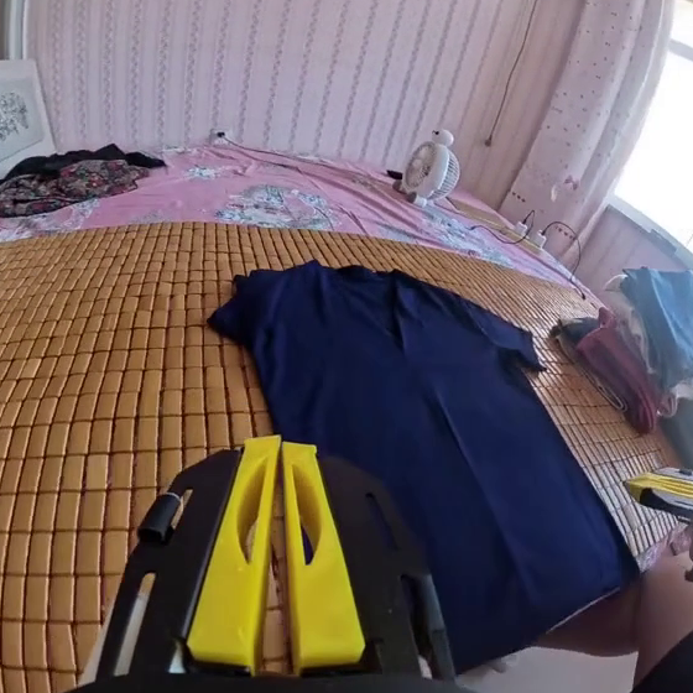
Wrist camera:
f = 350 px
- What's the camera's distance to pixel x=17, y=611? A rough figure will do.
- 162 mm.
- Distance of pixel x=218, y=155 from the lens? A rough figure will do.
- 1640 mm.
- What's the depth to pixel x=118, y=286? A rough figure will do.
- 586 mm.
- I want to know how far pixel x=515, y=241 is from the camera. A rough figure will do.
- 1700 mm.
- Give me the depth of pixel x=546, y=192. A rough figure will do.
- 2303 mm.
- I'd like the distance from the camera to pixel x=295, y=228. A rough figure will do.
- 1000 mm.
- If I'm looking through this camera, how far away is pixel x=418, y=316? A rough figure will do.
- 748 mm.
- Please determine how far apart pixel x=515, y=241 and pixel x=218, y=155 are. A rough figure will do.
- 1538 mm.
